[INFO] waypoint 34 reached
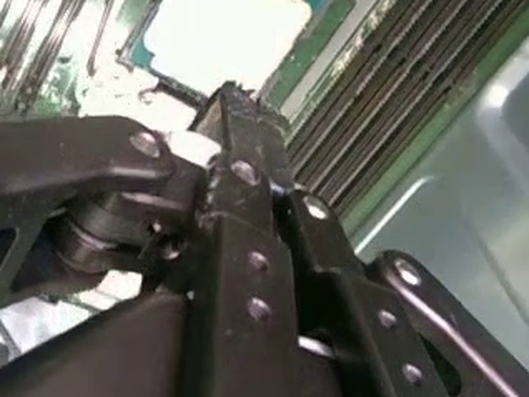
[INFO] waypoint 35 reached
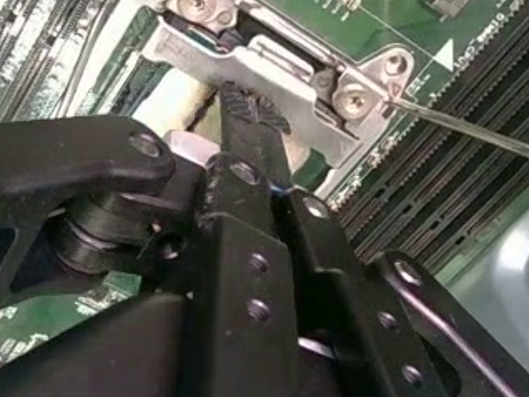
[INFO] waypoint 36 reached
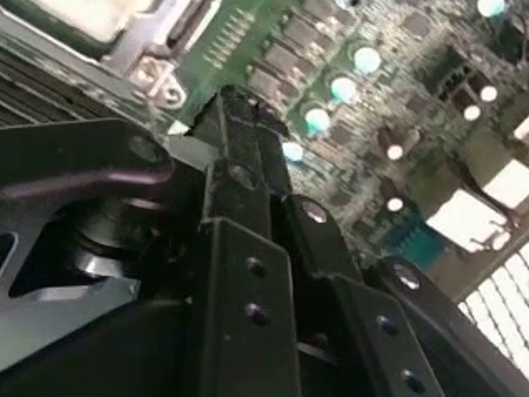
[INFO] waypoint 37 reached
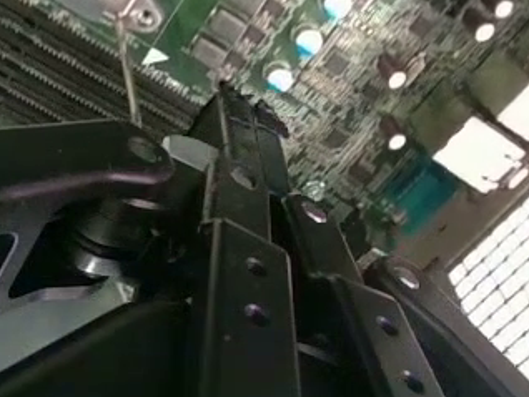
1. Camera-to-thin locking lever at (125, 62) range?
8.1 inches
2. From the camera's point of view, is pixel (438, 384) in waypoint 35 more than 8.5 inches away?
no
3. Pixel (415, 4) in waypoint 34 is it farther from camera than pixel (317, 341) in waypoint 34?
yes
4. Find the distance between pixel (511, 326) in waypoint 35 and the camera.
7.4 inches
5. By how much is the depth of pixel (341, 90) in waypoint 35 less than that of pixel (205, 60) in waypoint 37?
1.5 inches
